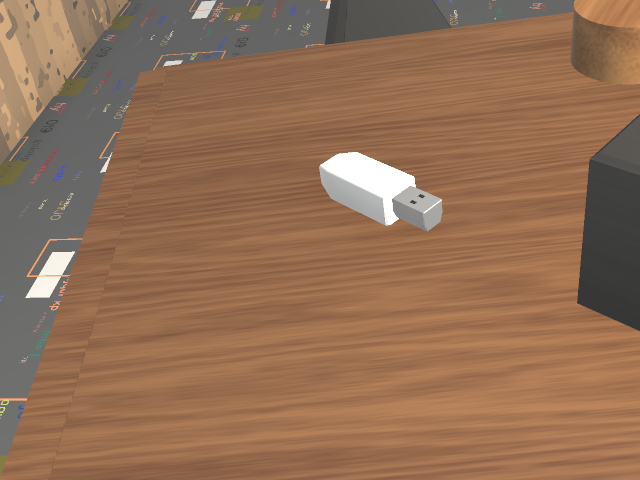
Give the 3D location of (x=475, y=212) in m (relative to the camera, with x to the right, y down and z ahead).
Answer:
(0.045, -0.008, 0.234)

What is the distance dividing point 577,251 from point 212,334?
99 millimetres

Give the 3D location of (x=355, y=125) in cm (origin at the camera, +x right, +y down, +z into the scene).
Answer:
(1.2, -4.0, 28.1)

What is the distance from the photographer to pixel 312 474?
0.561 feet

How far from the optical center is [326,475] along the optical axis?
17.0 cm

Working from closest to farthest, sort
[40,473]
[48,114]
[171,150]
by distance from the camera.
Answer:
[40,473]
[171,150]
[48,114]

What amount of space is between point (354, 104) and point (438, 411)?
144 millimetres

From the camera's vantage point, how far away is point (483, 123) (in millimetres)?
271

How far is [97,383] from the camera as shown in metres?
0.200

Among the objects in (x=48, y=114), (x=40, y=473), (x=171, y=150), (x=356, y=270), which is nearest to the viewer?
(x=40, y=473)

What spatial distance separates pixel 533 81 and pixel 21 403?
433 mm

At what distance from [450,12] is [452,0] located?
1.42 inches

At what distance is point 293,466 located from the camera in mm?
173

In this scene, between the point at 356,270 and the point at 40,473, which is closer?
the point at 40,473

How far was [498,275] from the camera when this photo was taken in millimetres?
212

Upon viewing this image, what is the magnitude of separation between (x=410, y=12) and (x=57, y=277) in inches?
14.72

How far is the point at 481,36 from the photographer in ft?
1.059

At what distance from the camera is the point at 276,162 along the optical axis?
26.9cm

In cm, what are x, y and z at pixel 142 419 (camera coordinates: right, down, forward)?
(-4.1, 4.2, 18.9)

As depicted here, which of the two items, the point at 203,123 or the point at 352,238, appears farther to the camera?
the point at 203,123

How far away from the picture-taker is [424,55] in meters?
0.316

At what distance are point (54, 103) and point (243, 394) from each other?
81.8cm
